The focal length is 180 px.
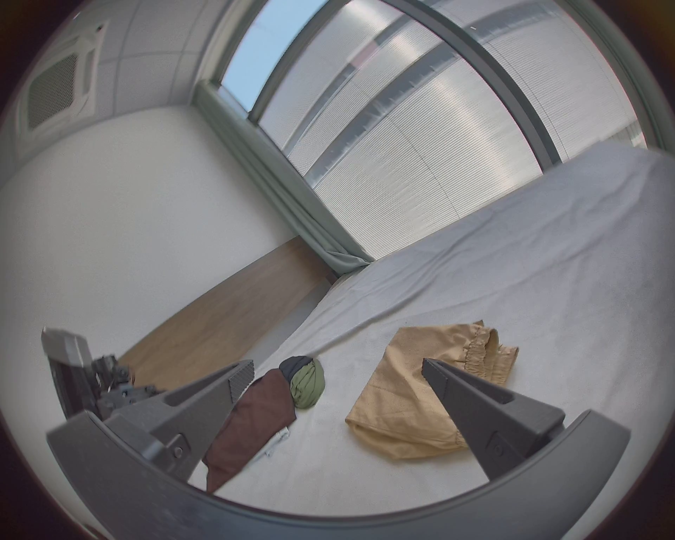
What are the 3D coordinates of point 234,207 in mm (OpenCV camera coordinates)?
(-766, -473, 1217)

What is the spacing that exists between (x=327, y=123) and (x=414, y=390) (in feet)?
4.62

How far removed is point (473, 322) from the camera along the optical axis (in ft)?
0.95

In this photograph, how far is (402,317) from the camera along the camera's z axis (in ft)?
1.62

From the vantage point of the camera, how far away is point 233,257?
42.28 inches

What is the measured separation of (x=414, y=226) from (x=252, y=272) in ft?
3.49

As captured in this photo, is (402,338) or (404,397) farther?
(402,338)

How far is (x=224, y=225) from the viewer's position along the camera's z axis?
1113 millimetres

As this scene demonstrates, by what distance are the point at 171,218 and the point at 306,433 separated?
132.4 cm

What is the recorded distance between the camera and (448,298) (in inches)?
16.70

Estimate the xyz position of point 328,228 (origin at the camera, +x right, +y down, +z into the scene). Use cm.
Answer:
(-6.2, -29.7, 128.1)

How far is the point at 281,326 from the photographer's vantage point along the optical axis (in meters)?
1.07

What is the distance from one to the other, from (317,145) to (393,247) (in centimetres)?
89.8

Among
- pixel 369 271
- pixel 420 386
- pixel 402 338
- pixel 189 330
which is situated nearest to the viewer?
pixel 420 386

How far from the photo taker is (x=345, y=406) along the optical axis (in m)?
0.34

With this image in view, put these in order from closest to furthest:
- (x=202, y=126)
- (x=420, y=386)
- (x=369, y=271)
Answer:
(x=420, y=386) < (x=369, y=271) < (x=202, y=126)

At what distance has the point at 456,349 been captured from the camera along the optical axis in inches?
9.34

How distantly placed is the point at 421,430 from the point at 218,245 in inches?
50.19

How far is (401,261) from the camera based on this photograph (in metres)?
0.91

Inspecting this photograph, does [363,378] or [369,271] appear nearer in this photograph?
[363,378]

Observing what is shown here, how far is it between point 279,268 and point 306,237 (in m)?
0.30

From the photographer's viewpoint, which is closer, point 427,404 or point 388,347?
point 427,404

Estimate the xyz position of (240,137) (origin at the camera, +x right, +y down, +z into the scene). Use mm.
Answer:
(-799, -1100, 1196)
